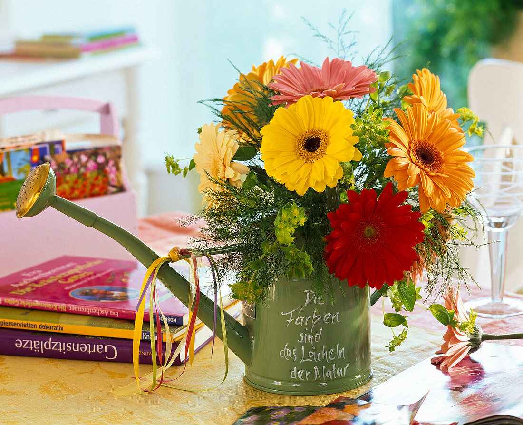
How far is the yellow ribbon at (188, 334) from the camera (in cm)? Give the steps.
Endpoints: (176, 247), (182, 390)
Real size: about 15.4 cm
Size in the image = sqrt((182 - 176)^2 + (390 - 247)^2) = 143 px
Focal length: about 1370 px
Depth = focal length * real size / size in the image = 1370 * 15.4 / 143 = 147.5 cm
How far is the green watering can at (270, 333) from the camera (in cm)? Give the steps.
Endpoints: (15, 212), (371, 351)
Real size: about 40.8 cm
Size in the image = sqrt((371 - 15)^2 + (351 - 212)^2) = 382 px
Depth = focal length * real size / size in the image = 1370 * 40.8 / 382 = 146.3 cm
